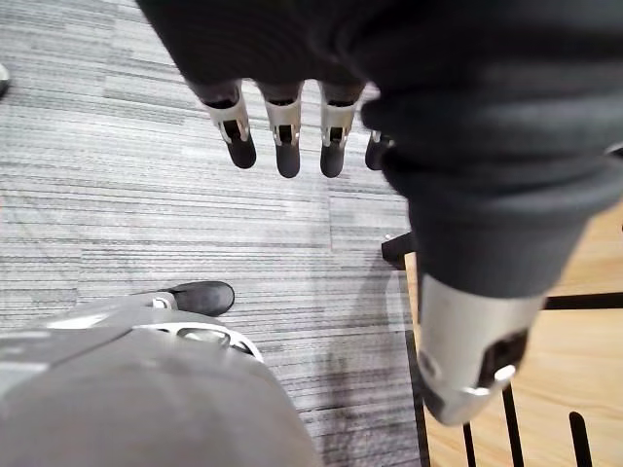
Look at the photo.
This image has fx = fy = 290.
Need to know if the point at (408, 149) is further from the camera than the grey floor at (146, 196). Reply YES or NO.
NO.
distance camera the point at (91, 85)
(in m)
0.619 metres.
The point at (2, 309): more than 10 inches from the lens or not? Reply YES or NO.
YES.
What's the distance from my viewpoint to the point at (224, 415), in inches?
5.8 inches.
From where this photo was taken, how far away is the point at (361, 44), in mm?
55 millimetres.
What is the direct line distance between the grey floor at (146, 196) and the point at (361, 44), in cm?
64.2 centimetres.
